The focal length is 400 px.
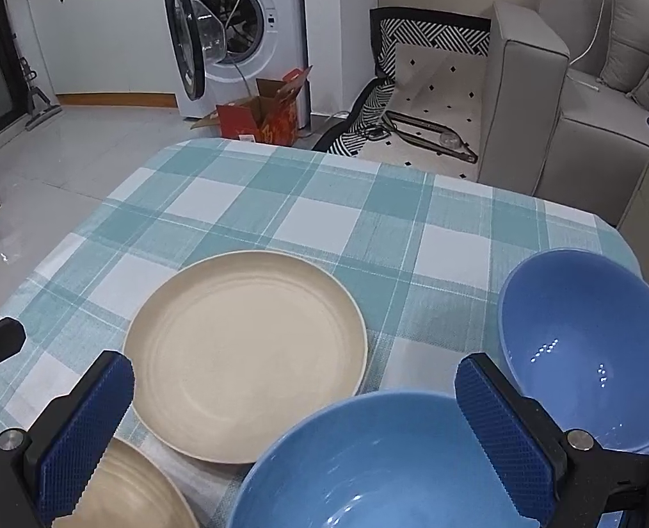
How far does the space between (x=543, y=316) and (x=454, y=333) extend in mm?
81

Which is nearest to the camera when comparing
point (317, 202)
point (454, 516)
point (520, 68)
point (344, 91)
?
point (454, 516)

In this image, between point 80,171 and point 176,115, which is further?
point 176,115

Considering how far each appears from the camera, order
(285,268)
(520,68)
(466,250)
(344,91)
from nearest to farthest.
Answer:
(285,268) → (466,250) → (520,68) → (344,91)

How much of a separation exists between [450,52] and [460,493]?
1.77 m

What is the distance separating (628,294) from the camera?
25.2 cm

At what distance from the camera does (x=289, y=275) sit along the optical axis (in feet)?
1.18

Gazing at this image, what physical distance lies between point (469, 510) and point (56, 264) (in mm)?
477

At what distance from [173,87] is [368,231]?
5.413 ft

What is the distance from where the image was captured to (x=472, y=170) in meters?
1.28

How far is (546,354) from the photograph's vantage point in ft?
0.93

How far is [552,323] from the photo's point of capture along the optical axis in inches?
11.28

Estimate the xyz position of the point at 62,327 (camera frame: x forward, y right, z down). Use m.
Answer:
(0.332, -0.264, 0.067)

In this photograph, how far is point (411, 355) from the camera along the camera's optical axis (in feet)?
1.04

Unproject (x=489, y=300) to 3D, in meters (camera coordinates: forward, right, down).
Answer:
(0.353, 0.159, 0.035)

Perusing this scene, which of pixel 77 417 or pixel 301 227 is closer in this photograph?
pixel 77 417

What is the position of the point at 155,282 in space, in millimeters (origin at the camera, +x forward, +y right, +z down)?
(376, -171, 20)

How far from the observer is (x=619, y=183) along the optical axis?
2.914 ft

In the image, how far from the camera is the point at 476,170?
128.8 cm

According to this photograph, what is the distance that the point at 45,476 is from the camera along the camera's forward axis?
0.06m

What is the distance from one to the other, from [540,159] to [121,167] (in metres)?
1.49

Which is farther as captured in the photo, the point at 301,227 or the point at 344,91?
the point at 344,91

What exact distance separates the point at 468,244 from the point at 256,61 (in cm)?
122.2
